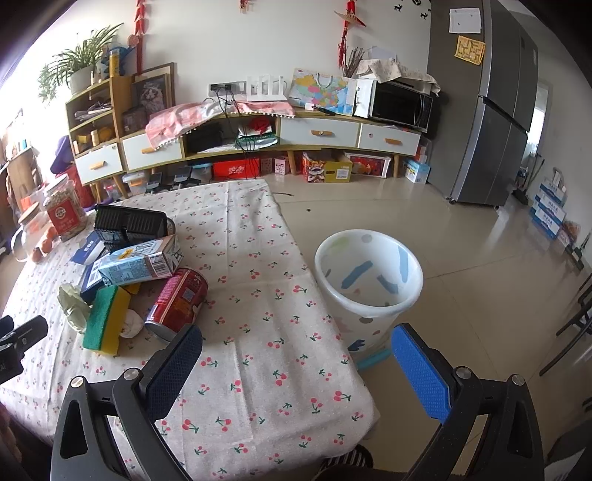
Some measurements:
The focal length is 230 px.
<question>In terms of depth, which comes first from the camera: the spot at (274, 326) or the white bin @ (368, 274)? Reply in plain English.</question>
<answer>Of the spot at (274, 326) and the white bin @ (368, 274), the camera is closer to the spot at (274, 326).</answer>
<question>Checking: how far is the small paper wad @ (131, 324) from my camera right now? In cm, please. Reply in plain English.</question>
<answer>The small paper wad @ (131, 324) has a depth from the camera of 22.4 centimeters.</answer>
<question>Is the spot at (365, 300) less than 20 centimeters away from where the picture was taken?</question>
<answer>nope</answer>
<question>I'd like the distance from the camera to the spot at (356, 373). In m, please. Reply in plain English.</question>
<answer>The estimated depth of the spot at (356, 373) from the camera is 0.223 meters.</answer>
